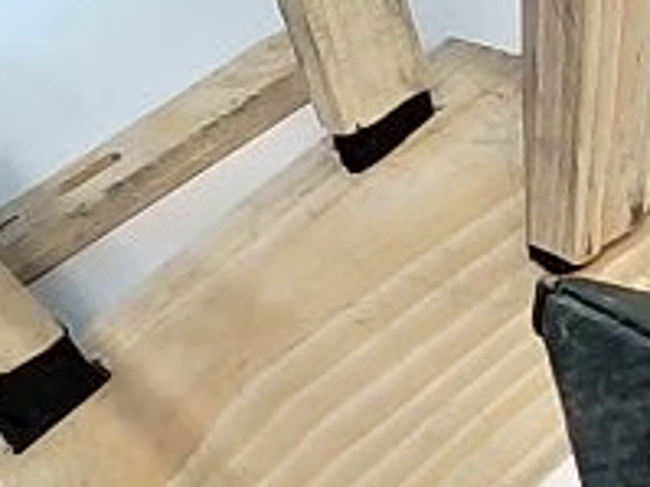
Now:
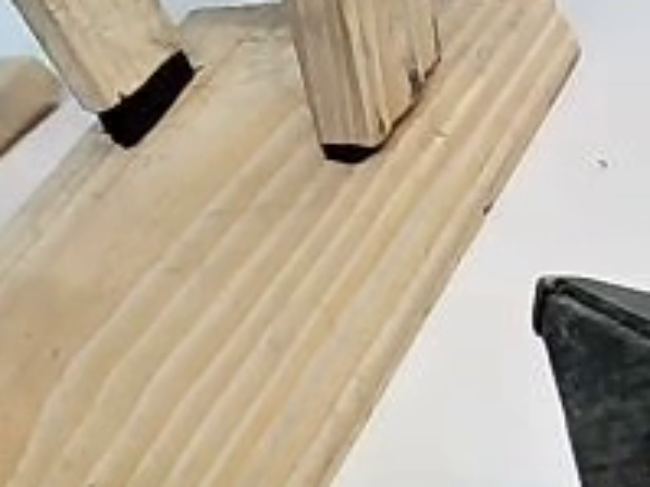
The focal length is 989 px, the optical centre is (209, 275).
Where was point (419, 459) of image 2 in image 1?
out of view
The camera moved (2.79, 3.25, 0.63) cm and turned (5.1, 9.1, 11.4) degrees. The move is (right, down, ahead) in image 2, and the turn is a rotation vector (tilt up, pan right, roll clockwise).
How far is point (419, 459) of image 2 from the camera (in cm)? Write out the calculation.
Same point in image 1: out of view, so can't triangulate
Depth by eye ≈ 20.3 cm
